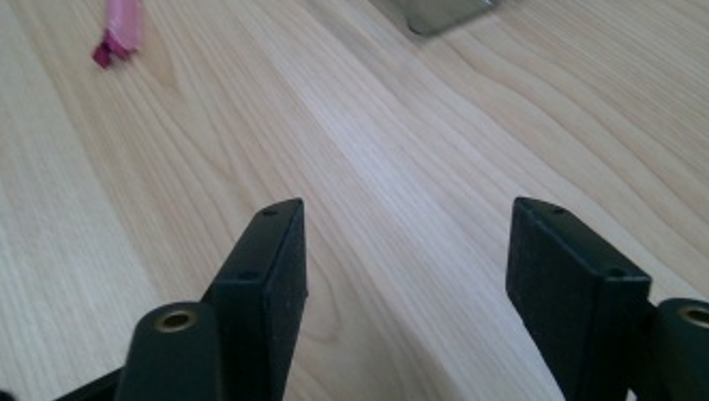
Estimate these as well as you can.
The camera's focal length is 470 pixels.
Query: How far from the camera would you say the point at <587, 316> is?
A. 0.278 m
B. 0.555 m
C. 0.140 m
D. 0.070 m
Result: D
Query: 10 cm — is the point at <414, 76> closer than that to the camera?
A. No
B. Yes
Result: A
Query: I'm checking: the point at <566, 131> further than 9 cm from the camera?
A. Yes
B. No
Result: A
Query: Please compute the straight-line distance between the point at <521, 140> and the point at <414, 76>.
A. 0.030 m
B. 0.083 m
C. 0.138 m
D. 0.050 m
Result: D
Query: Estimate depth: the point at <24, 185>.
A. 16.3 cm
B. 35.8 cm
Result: A
